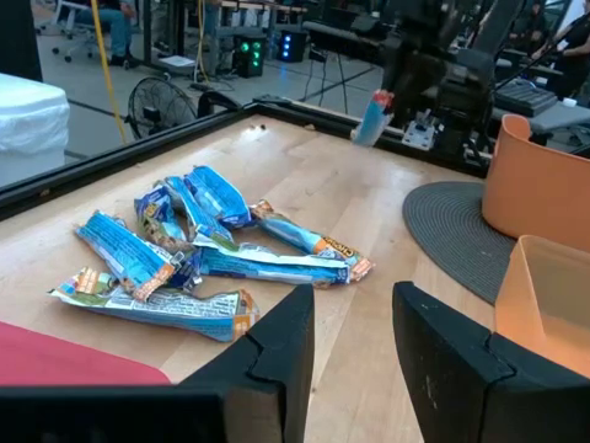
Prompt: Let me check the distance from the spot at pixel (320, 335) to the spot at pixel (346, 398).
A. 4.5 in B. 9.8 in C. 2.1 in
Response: C

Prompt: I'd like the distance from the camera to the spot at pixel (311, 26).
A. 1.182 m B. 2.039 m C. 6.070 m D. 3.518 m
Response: A

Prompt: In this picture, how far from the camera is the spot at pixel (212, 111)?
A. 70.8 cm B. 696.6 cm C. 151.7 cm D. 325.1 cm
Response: A

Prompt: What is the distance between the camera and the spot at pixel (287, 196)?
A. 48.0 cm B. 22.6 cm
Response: A

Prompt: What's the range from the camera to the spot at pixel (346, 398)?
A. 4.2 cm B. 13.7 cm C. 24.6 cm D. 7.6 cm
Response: C

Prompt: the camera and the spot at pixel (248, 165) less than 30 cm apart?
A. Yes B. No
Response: B

